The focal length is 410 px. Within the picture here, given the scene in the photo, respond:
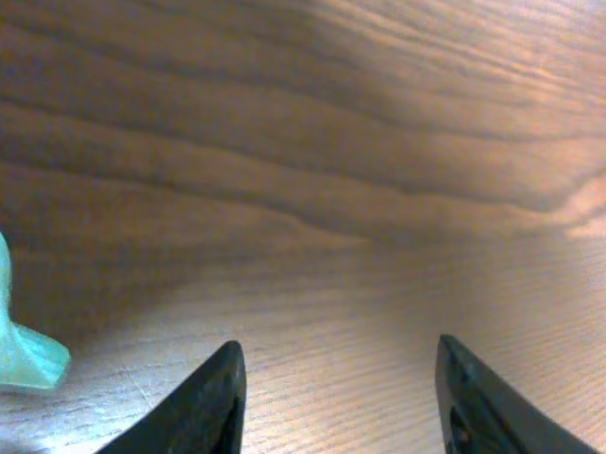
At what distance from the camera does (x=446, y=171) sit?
0.176 meters

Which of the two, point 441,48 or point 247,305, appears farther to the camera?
point 441,48

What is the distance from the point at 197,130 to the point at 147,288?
0.156 ft

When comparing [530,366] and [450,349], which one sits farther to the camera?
[530,366]

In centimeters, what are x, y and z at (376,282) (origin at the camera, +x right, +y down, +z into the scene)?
(2.8, 2.1, 15.6)

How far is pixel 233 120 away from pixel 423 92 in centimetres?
8.6

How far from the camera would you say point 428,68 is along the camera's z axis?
0.563 ft

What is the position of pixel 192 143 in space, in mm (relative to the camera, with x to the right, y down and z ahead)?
(-32, -25, 124)

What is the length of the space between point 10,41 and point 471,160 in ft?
0.553

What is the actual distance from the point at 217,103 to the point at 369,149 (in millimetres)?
59

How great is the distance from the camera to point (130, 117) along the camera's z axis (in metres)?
0.115

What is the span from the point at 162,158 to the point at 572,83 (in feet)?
0.771

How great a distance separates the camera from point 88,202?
0.110 metres

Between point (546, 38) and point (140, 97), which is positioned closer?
point (140, 97)

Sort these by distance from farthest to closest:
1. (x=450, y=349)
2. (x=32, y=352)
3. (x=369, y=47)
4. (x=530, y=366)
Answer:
(x=530, y=366) > (x=369, y=47) > (x=32, y=352) > (x=450, y=349)

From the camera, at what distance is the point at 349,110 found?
5.95 inches

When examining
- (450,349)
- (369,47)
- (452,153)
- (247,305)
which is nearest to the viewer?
(450,349)

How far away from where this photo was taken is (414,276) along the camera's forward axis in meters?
0.165

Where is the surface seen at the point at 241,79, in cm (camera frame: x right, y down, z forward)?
(-1.9, -4.6, 13.1)

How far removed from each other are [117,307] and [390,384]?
0.103 metres

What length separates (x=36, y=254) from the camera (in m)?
0.105

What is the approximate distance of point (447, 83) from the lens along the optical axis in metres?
0.177

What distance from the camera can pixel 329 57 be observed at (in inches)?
5.79
